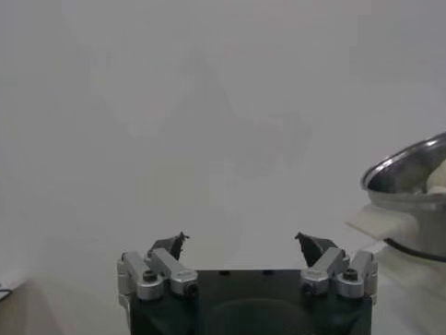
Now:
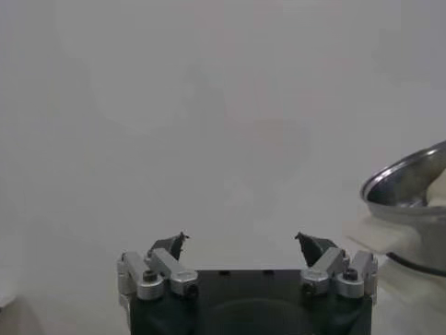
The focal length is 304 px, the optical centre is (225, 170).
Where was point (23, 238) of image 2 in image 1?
[31, 224]
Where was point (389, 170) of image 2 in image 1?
[390, 160]
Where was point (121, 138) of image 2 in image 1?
[126, 127]
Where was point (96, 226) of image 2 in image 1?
[102, 213]
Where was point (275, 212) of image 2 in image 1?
[277, 201]
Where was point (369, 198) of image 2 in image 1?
[369, 187]
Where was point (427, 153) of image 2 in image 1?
[428, 144]
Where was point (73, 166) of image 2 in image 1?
[79, 154]
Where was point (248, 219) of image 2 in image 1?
[251, 207]
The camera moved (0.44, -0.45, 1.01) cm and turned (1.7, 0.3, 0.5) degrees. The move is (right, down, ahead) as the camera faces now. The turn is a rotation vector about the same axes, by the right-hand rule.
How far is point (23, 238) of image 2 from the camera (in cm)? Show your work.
Match in image 1: (31, 224)
Lens distortion: small
Without the rotation = (31, 224) rotated by (-1.7, -0.3, -0.5) degrees = (28, 235)
Parallax in x = 28 − 23 = 5 px, too small to triangulate
Depth ≈ 63.4 cm
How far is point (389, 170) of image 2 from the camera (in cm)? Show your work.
Match in image 1: (390, 160)
Lens distortion: small
Without the rotation = (390, 160) rotated by (-1.7, -0.3, -0.5) degrees = (388, 168)
Parallax in y = 168 − 170 = -2 px, too small to triangulate
Depth ≈ 46.4 cm
